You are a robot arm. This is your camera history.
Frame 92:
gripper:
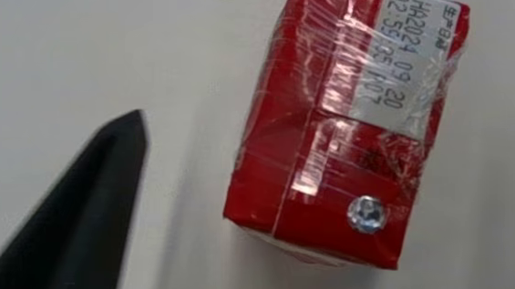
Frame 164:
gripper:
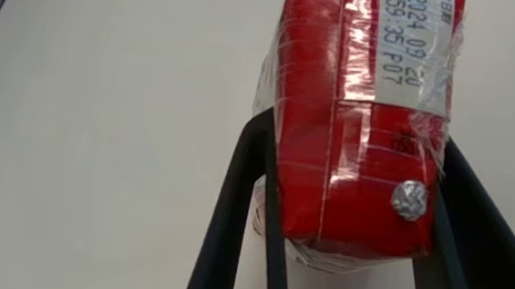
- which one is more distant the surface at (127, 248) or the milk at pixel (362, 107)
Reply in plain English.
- Comparing the surface at (127, 248) with the milk at pixel (362, 107), the object at greater depth is the surface at (127, 248).
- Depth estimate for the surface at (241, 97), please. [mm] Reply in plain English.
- Measured from the camera, the surface at (241, 97) is 190 millimeters away.
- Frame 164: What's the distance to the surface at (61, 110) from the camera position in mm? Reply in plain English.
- The camera is separated from the surface at (61, 110) by 200 millimeters.
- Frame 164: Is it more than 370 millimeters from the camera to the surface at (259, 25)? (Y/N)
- N
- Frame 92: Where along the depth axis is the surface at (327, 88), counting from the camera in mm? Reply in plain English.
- Relative to the camera, the surface at (327, 88) sits at a depth of 98 millimeters.
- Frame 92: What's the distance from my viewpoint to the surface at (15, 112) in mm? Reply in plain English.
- The camera sees the surface at (15, 112) at a depth of 185 millimeters.
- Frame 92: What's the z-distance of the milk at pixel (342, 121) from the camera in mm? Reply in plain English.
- The estimated depth of the milk at pixel (342, 121) from the camera is 96 millimeters.
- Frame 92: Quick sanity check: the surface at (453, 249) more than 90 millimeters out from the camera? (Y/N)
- Y
